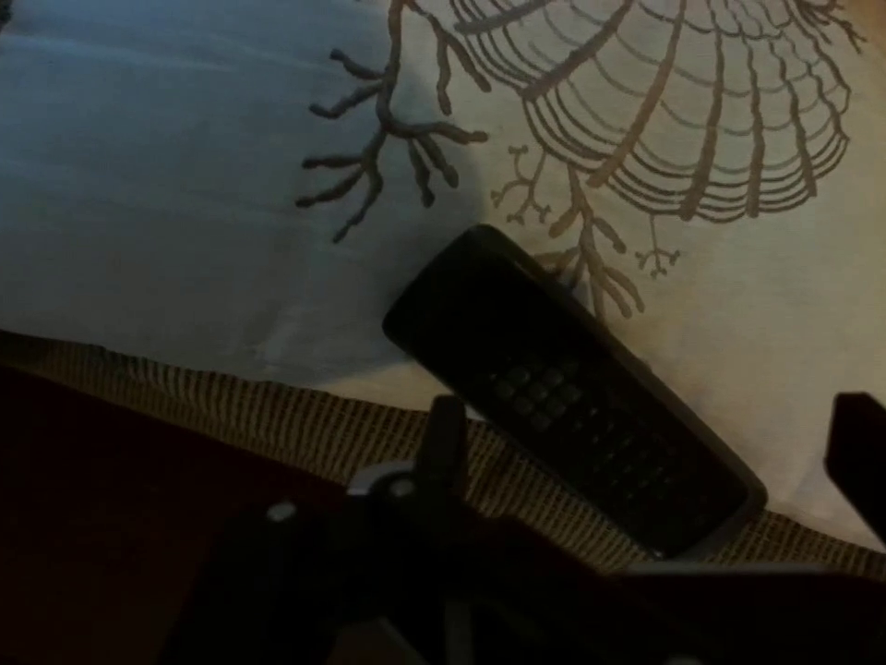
The black remote has a width of 5.2 cm.
The object referred to as the black remote is roughly 15.2 cm long.
The estimated depth of the white pillow from the camera is 21.8 cm.
